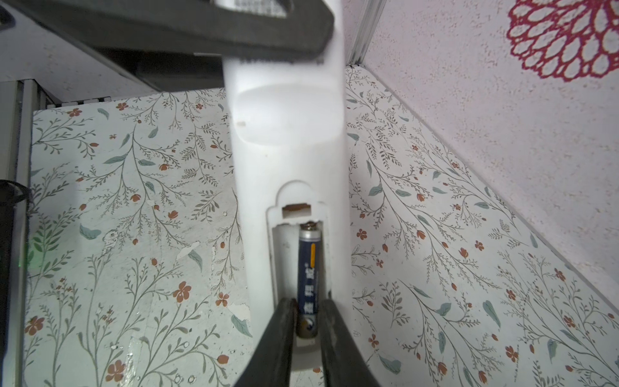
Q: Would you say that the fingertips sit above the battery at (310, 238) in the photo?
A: No.
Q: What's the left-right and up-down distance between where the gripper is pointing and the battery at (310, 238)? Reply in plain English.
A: The gripper is lined up with the battery at (310, 238) once it moves 0.002m to the right and 0.032m up.
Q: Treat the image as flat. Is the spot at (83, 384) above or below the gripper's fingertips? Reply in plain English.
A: In the image, the spot at (83, 384) is below the gripper's fingertips.
